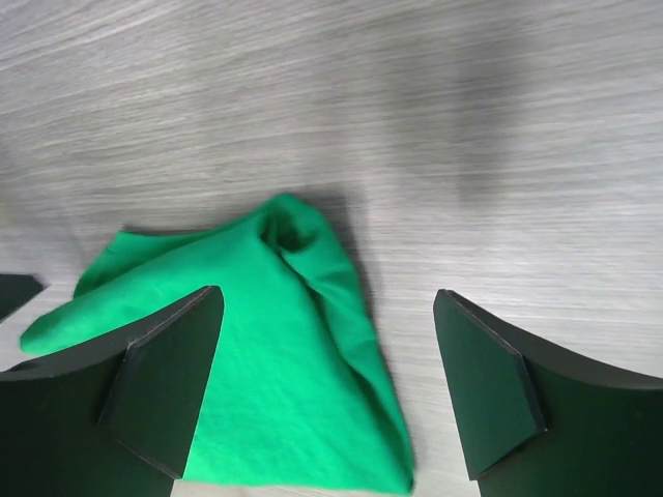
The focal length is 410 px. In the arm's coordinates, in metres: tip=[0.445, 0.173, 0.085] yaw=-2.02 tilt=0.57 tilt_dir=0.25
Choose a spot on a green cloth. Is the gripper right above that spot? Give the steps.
Green cloth: at (300, 409)
Going straight down, the gripper lands at: (377, 232)
Offset right in the picture: about -0.040 m
Offset up in the picture: about -0.125 m
Picture right, in the arm's axes = (cos(yaw), sin(yaw)) = (cos(-2.02), sin(-2.02)) = (-0.434, -0.901)
Picture up, in the arm's axes = (-sin(yaw), cos(yaw)) = (0.901, -0.434)
Move = offset right * picture right + offset up * picture up = -0.040 * (-0.434, -0.901) + (-0.125) * (0.901, -0.434) = (-0.095, 0.090) m
Goal = tip + move = (0.445, 0.173) + (-0.095, 0.090) = (0.350, 0.263) m
Distance to move = sqrt((-0.095)^2 + 0.090^2) = 0.131 m
Lined up (within 0.02 m)? 0.131 >= 0.02, so no
